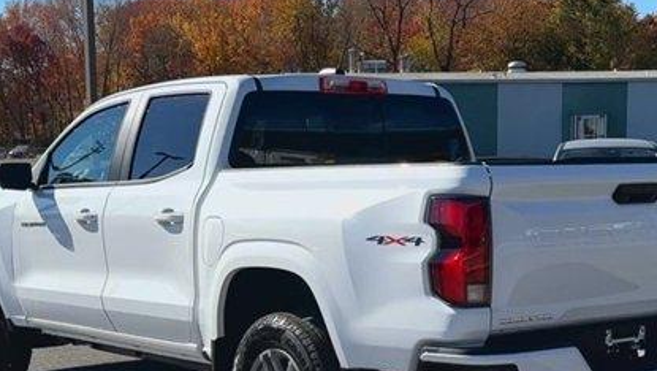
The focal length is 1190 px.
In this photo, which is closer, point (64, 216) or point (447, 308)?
point (447, 308)

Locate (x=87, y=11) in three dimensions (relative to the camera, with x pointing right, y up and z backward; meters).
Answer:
(-3.54, 2.54, -17.88)

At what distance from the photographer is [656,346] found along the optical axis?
5175 mm

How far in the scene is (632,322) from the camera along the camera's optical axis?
5083 millimetres

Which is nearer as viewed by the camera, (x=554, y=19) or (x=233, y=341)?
(x=233, y=341)

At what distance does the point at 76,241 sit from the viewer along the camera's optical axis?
6.99 meters

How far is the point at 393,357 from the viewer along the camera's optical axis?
4826mm

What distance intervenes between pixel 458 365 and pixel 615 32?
75513 mm

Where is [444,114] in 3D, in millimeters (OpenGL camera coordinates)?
(682, 411, -6994)

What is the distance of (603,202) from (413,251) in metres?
0.88

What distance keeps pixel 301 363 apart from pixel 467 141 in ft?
7.84

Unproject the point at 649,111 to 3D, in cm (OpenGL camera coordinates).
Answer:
(1260, 288, -4628)

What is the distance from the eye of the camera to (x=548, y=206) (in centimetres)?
480

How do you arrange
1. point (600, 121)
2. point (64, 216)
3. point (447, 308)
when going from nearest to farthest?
point (447, 308) → point (64, 216) → point (600, 121)

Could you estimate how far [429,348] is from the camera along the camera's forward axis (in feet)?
15.4

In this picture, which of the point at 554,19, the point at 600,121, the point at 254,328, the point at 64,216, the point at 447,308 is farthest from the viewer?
the point at 554,19

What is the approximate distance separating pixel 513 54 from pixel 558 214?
74.5m

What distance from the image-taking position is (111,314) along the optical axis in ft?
21.7

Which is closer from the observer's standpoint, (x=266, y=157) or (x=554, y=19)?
(x=266, y=157)

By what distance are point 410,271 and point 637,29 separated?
3017 inches

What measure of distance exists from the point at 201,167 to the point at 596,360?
2300 millimetres

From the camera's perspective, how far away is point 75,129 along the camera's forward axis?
24.5 feet

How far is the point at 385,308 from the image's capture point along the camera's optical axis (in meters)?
4.86
